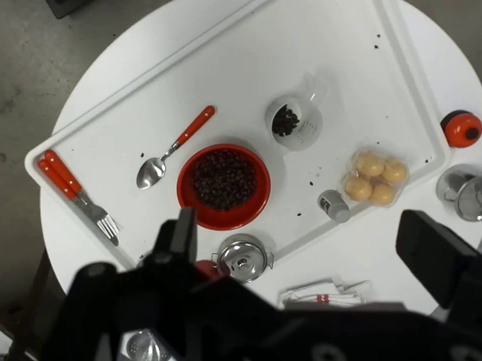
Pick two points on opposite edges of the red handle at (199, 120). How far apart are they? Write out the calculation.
Actual span ≈ 8.9 cm
Opposite edges: (178, 142), (213, 107)
Span in pixels = √((213 - 178)² + (142 - 107)²) = 49 px
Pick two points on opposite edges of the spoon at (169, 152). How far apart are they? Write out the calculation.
Actual span ≈ 20.3 cm
Opposite edges: (137, 185), (214, 108)
Span in pixels = √((214 - 137)² + (185 - 108)²) = 109 px
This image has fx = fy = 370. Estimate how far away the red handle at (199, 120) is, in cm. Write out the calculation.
Depth = focal length × actual span / span in pixels = 370 × 8.9 / 49 = 67.2 cm
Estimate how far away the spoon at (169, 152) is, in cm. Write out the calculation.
Depth = focal length × actual span / span in pixels = 370 × 20.3 / 109 = 68.9 cm
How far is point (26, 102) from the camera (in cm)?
139.2
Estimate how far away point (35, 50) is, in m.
1.326
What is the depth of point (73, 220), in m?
0.692
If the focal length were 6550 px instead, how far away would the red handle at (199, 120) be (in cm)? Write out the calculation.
Depth = focal length × actual span / span in pixels = 6550 × 8.9 / 49 = 1189.7 cm
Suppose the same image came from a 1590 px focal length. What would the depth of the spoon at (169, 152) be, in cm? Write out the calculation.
Depth = focal length × actual span / span in pixels = 1590 × 20.3 / 109 = 296.1 cm
